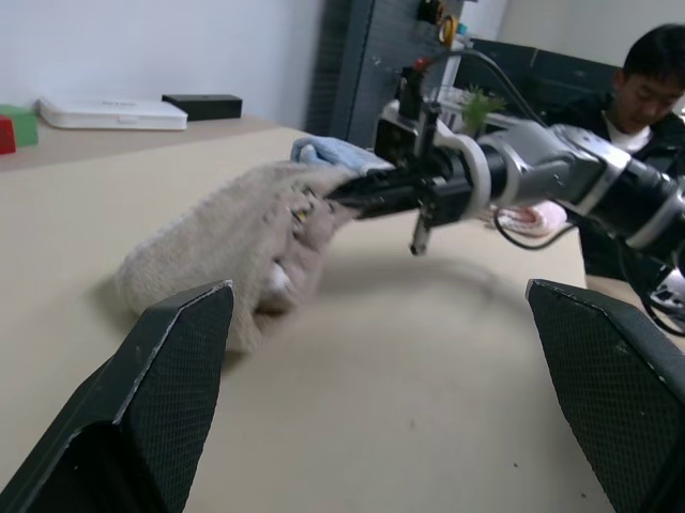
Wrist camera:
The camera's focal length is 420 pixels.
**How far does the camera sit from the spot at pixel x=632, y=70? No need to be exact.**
102 centimetres

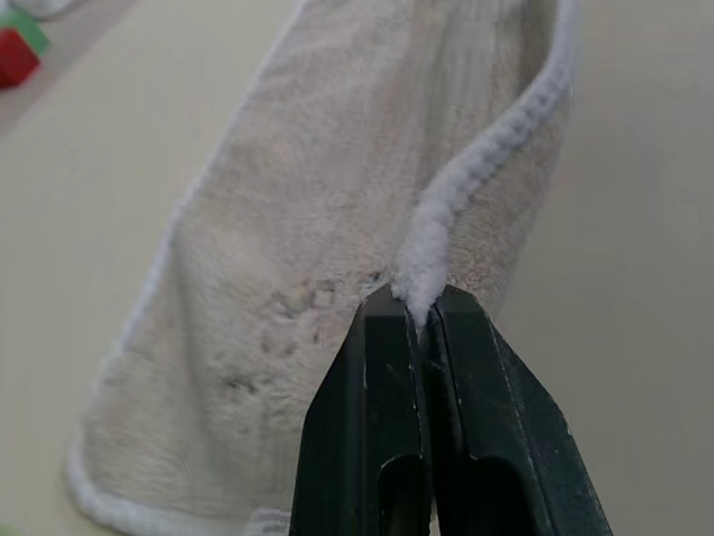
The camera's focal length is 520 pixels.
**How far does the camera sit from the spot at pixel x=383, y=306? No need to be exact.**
8 centimetres

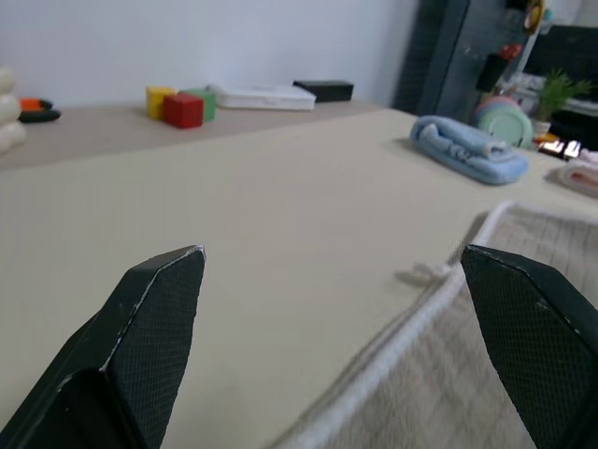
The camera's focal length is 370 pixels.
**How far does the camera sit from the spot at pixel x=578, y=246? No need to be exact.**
38 centimetres

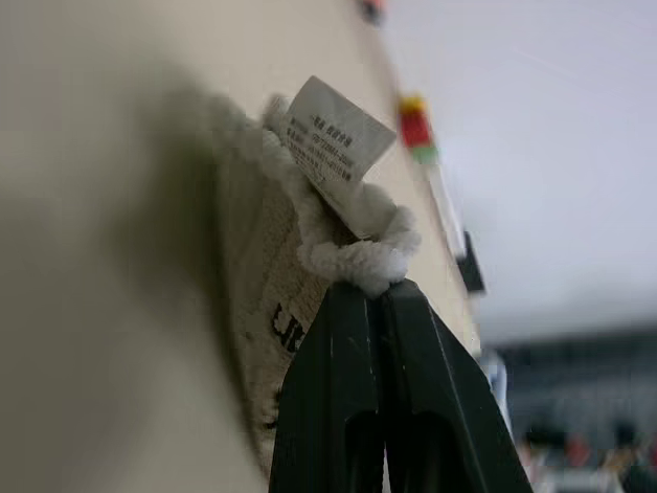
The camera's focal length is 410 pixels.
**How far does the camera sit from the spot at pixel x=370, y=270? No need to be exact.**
8 centimetres

